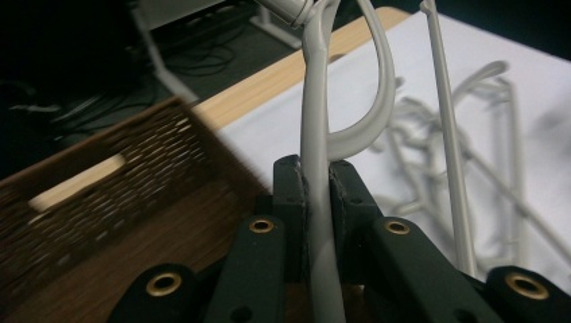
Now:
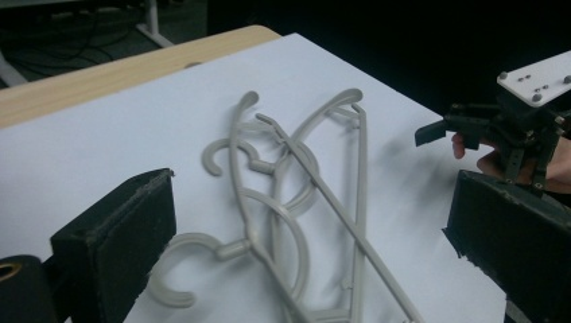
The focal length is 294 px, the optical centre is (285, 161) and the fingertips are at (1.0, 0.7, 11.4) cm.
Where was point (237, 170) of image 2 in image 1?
[397, 147]
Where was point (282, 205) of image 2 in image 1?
[439, 174]
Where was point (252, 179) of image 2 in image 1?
[409, 153]
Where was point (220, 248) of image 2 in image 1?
[398, 206]
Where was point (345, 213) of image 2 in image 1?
[500, 179]
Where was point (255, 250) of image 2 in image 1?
[426, 209]
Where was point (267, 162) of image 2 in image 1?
[419, 139]
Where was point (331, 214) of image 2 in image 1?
[484, 181]
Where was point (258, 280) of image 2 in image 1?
[430, 230]
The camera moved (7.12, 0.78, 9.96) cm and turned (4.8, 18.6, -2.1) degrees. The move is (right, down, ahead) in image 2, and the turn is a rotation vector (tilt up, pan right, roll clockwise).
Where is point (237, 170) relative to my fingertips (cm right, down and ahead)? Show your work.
Match in image 1: (397, 147)
Lens distortion: small
With the camera's turn undone = (397, 147) rotated by (-4.8, -18.6, 2.1) degrees = (297, 174)
Disparity in x = 297 - 237 = 60 px
Pixels from centre = 297 - 285 = 12 px
Depth = (focal length * move right - pixels from centre * move ahead) / disparity = (294 * 7.12 - 12 * 9.96) / 60 = (2093.28 - 119.52) / 60 = 1973.76 / 60 = 32.9 cm
Right of the camera = (x - centre x) * depth / focal length = (237 - 285) * 32.9 / 294 = -5.4 cm
Down from the camera = (y - centre y) * depth / focal length = (170 - 161) * 32.9 / 294 = 1.0 cm
From the fingertips = (right, down, depth) - fingertips = (-5.4, 1.0, 32.9) - (1.0, 0.7, 11.4) = (-6.4, 0.3, 21.5) cm
Would closing now pinch that exact spot? no
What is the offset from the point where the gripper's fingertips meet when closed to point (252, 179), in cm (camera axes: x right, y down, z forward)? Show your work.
Match in image 1: (409, 153)
Lens distortion: small
With the camera's turn undone = (409, 153) rotated by (-4.8, -18.6, 2.1) degrees = (307, 180)
Disparity in x = 307 - 252 = 55 px
Pixels from centre = 307 - 285 = 22 px
Depth = (focal length * move right - pixels from centre * move ahead) / disparity = (294 * 7.12 - 22 * 9.96) / 55 = (2093.28 - 219.12) / 55 = 1874.16 / 55 = 34.1 cm
Right of the camera = (x - centre x) * depth / focal length = (252 - 285) * 34.1 / 294 = -3.8 cm
Down from the camera = (y - centre y) * depth / focal length = (179 - 161) * 34.1 / 294 = 2.1 cm
From the fingertips = (right, down, depth) - fingertips = (-3.8, 2.1, 34.1) - (1.0, 0.7, 11.4) = (-4.8, 1.4, 22.7) cm
Would closing now pinch that exact spot? no
